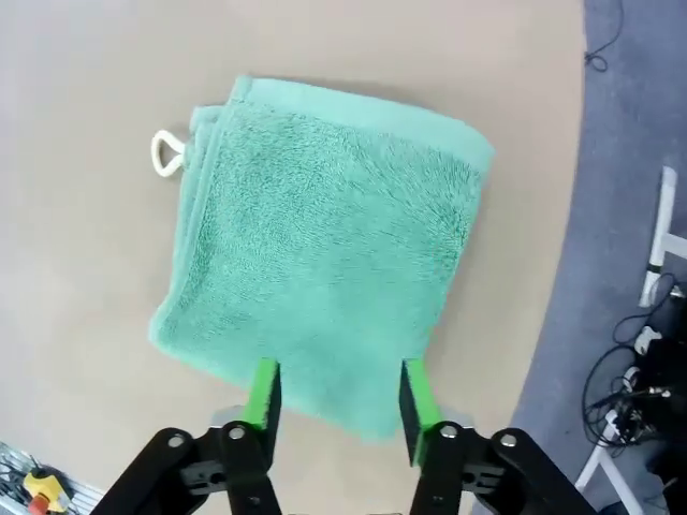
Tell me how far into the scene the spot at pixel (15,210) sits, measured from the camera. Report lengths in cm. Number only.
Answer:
25.2
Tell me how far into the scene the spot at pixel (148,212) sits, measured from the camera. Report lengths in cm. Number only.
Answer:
24.3
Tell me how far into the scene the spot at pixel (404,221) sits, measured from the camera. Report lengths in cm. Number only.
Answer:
20.6
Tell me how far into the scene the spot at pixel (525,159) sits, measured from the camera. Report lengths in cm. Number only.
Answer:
21.7
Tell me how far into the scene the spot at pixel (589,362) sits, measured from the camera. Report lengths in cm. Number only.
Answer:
119.3
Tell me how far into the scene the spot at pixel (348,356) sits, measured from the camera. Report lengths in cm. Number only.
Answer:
22.6
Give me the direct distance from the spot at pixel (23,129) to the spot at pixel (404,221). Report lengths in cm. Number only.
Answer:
32.0
